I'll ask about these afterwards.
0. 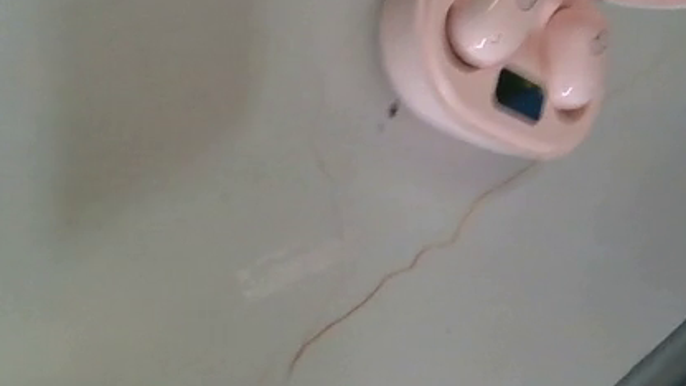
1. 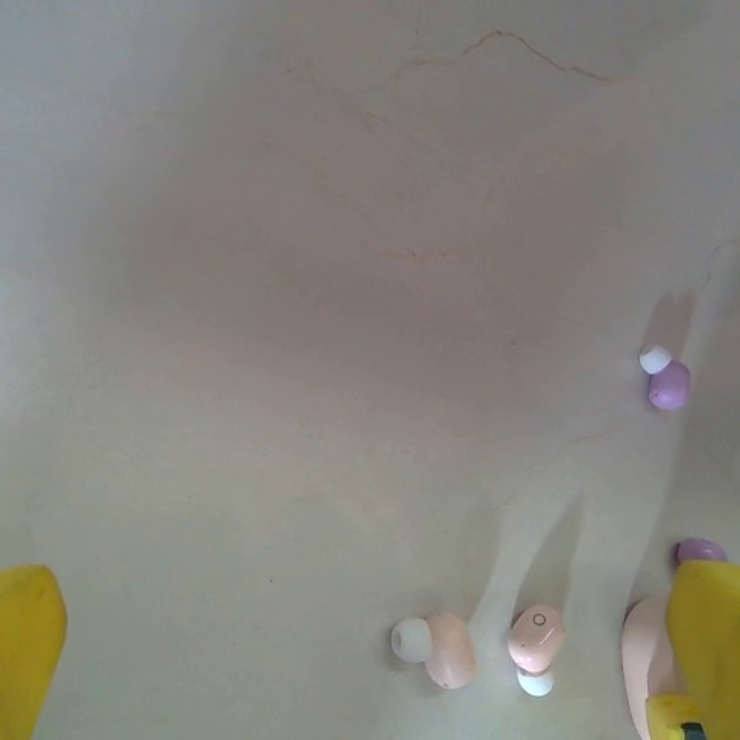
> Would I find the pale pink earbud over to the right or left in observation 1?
Right.
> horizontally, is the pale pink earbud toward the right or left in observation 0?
Right.
